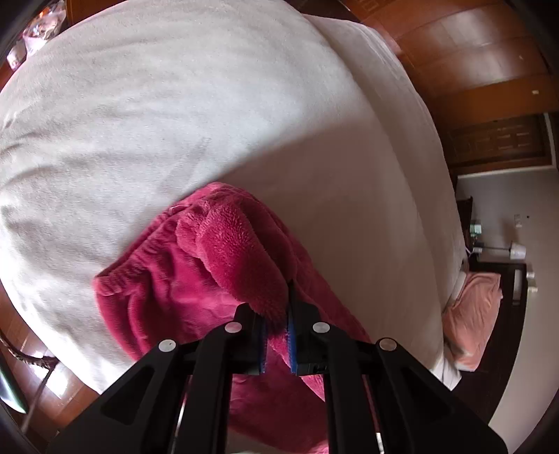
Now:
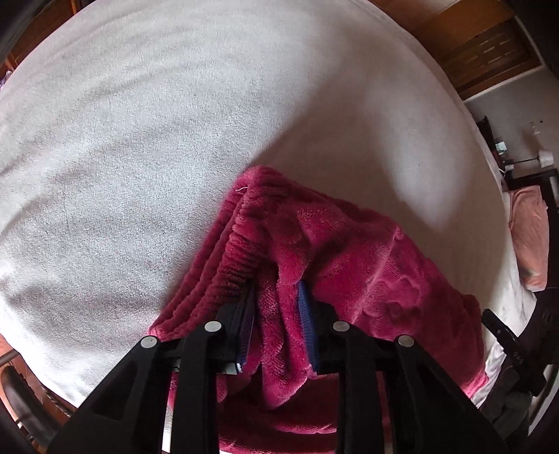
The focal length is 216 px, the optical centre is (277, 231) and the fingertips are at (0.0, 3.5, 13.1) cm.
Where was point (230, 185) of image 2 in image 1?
[165, 206]
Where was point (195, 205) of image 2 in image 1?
[142, 210]
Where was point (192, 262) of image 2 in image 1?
[129, 245]
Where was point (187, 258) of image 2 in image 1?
[128, 241]
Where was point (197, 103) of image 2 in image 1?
[163, 146]
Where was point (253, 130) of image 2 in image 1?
[189, 175]
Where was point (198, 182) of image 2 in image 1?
[147, 197]
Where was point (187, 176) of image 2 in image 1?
[142, 192]
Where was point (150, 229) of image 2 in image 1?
[113, 216]
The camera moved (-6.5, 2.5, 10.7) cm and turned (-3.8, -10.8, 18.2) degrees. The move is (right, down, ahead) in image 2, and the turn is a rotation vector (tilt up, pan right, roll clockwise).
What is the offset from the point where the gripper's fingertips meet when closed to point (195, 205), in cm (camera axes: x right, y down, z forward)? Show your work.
Same point in image 1: (142, 210)
Lens distortion: too large to triangulate
Depth ≈ 14.8 cm
Right of the camera ≈ -5.9 cm
Down from the camera ≈ -1.9 cm
Offset = (right, down, depth) − fingertips = (-5.9, -1.9, 14.8) − (0.0, 3.5, 13.1) = (-5.9, -5.4, 1.7) cm
Between the fingers? no
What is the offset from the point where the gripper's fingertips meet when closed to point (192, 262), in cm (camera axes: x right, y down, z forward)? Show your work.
Same point in image 1: (129, 245)
Lens distortion: too large to triangulate
Depth ≈ 14.3 cm
Right of the camera ≈ -6.0 cm
Down from the camera ≈ 2.2 cm
Offset = (right, down, depth) − fingertips = (-6.0, 2.2, 14.3) − (0.0, 3.5, 13.1) = (-6.0, -1.3, 1.2) cm
Between the fingers? no
